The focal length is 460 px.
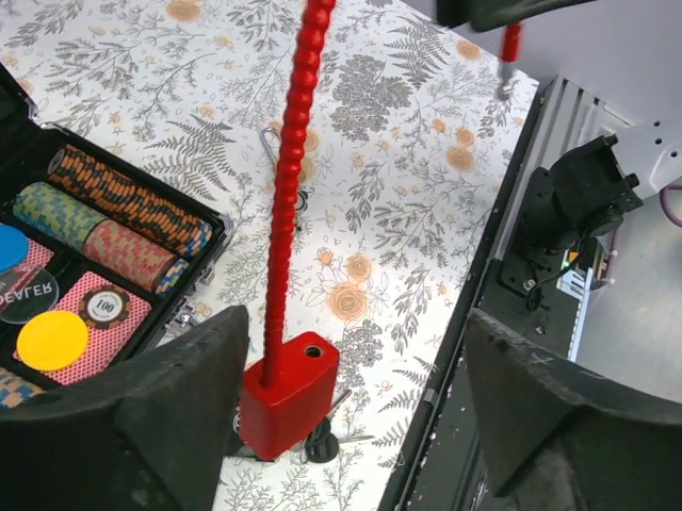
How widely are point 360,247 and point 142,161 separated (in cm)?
24.9

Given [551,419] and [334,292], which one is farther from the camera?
[334,292]

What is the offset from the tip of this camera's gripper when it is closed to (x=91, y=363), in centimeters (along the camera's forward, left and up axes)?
(23.0, 20.8, -6.8)

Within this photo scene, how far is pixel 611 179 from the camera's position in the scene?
435mm

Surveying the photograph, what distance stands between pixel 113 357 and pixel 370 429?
0.235 meters

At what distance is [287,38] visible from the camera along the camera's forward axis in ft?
2.025

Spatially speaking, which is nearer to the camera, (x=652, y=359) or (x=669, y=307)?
(x=652, y=359)

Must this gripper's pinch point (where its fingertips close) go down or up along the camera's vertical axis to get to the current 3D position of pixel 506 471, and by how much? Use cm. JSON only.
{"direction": "down", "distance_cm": 3.0}

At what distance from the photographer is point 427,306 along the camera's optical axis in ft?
1.633

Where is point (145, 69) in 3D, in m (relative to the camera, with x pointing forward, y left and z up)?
(0.542, 0.228, 0.217)

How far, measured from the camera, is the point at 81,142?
17.57 inches

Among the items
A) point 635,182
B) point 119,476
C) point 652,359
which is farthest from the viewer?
point 652,359

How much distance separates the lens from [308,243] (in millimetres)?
497

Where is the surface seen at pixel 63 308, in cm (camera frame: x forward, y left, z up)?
(39.2, 23.4, -4.4)

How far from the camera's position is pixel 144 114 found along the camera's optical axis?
51.6 cm

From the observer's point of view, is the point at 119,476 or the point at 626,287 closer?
the point at 119,476

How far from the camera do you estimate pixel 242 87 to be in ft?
1.850

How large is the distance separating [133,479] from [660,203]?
2.546ft

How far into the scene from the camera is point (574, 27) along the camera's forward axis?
2.177 feet

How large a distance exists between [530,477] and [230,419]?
0.268 feet

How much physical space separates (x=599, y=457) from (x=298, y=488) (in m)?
0.381

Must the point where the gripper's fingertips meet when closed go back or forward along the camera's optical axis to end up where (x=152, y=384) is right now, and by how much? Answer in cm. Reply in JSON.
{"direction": "back", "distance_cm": 6.4}

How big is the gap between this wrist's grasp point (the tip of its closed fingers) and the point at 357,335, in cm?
32.2

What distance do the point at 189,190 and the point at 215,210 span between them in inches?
1.42

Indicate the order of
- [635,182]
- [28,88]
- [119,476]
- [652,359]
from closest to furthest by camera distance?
[119,476]
[635,182]
[28,88]
[652,359]

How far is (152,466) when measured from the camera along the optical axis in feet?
0.274

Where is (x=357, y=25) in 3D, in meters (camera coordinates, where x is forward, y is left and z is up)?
(0.661, -0.024, 0.333)
